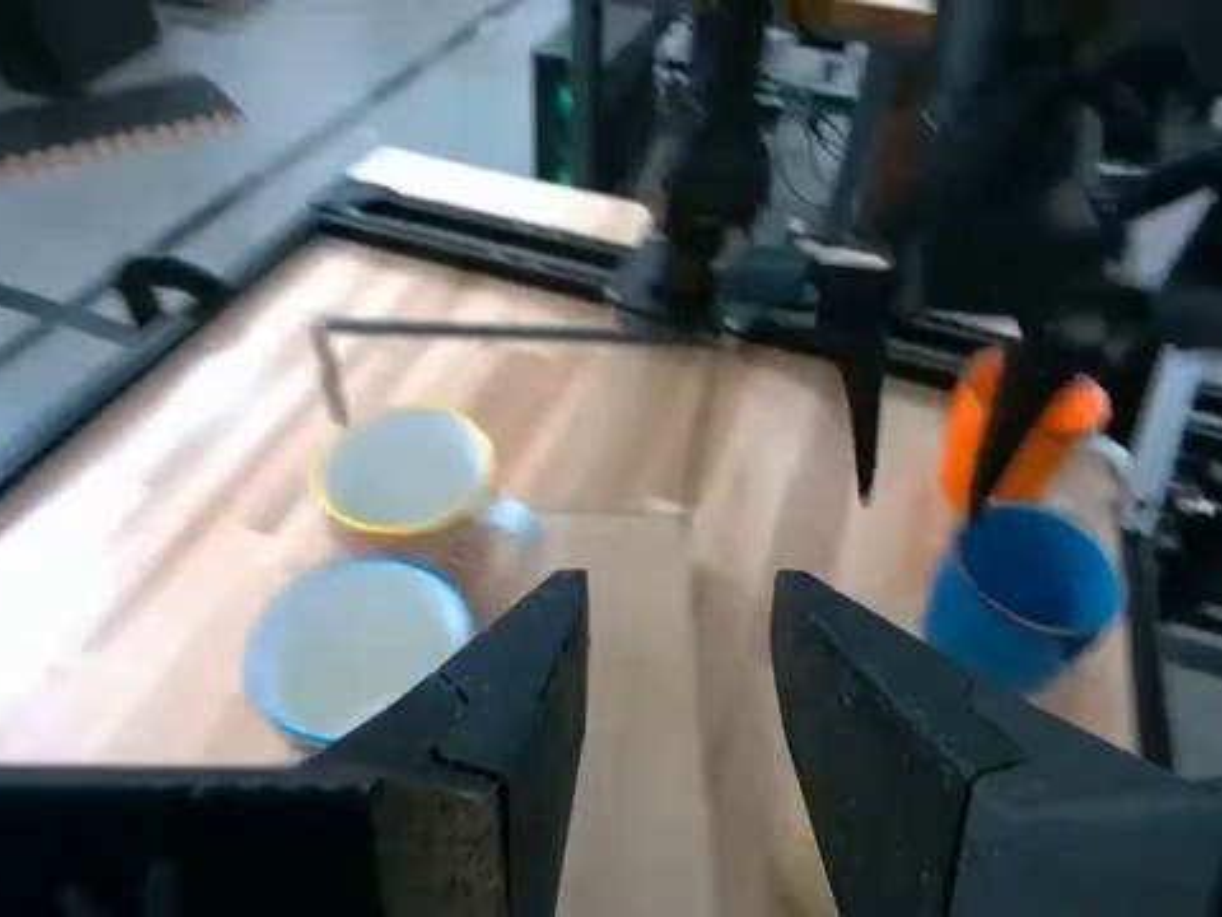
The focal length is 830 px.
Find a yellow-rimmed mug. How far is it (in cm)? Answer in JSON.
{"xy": [411, 497], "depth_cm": 38.0}
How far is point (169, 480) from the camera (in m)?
0.577
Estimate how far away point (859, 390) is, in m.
0.327
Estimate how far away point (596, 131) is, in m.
1.855
